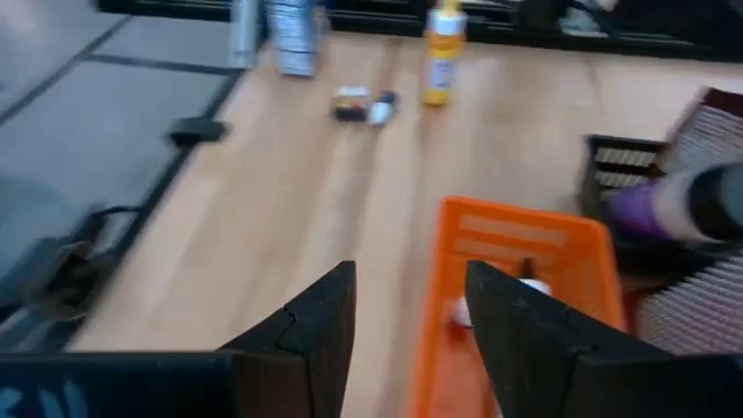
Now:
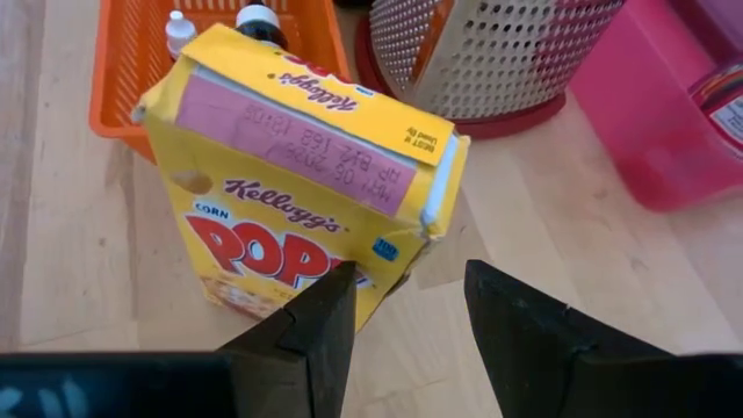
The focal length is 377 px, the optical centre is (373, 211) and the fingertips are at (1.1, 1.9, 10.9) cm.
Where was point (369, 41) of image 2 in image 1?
[639, 307]
